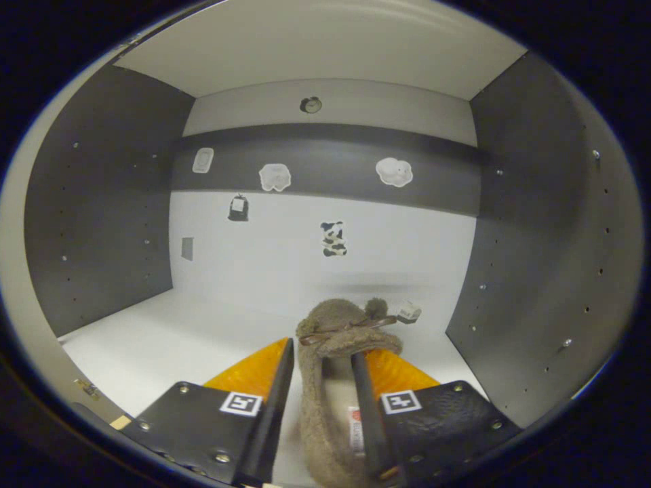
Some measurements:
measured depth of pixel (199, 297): 345 mm
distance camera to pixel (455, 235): 270 mm
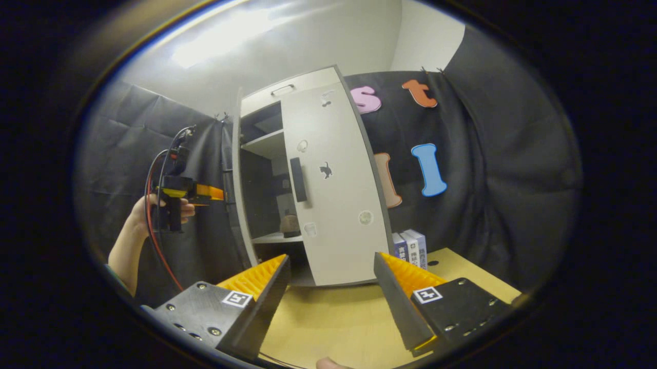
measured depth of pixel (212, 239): 904 mm
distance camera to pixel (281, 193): 871 mm
